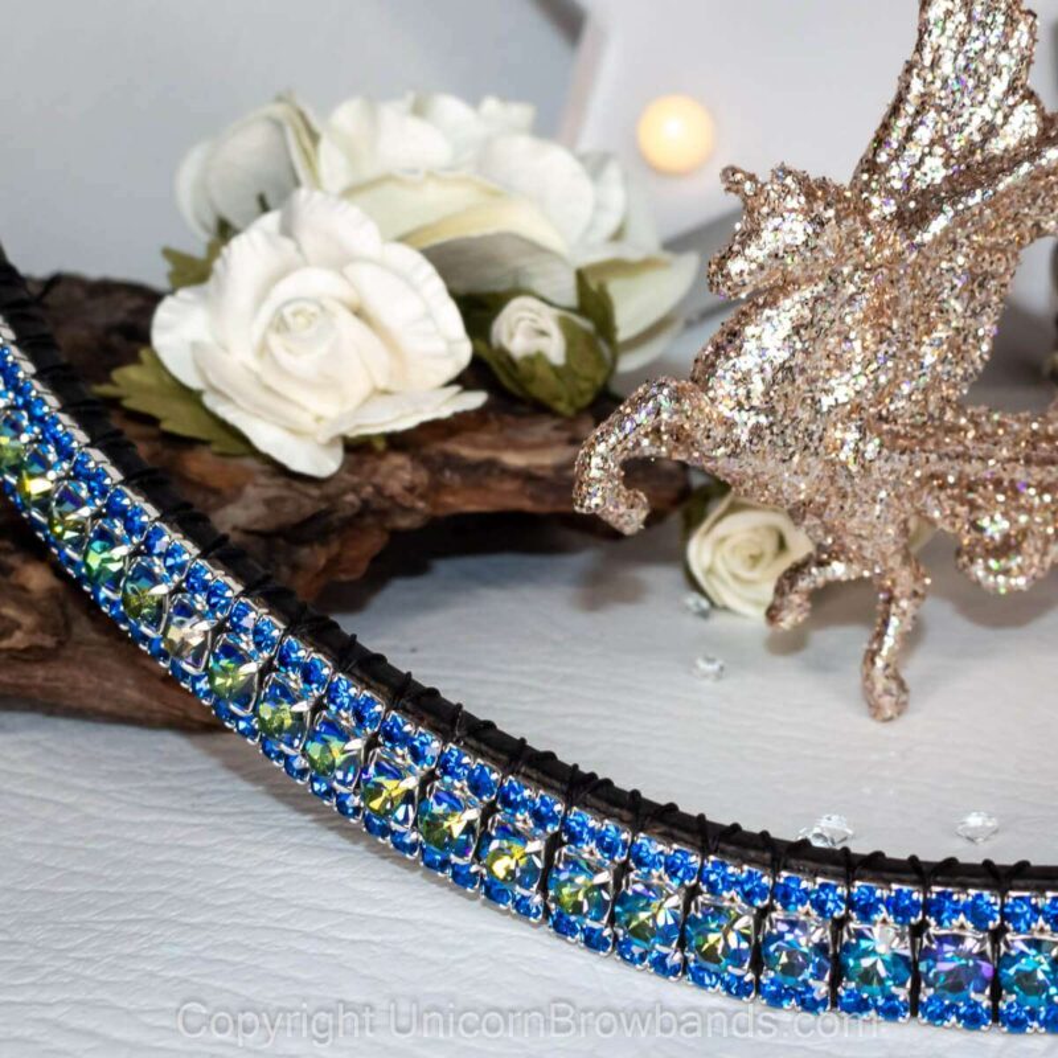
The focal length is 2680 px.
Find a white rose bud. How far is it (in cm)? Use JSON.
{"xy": [318, 335], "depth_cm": 32.0}
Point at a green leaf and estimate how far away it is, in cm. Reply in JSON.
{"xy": [171, 405], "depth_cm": 33.2}
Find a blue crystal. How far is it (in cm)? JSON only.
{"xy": [648, 914], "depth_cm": 27.3}
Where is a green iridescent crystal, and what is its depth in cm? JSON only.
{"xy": [146, 594], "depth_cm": 29.4}
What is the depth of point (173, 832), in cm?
29.6
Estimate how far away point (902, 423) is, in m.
0.301
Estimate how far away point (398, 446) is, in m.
0.334
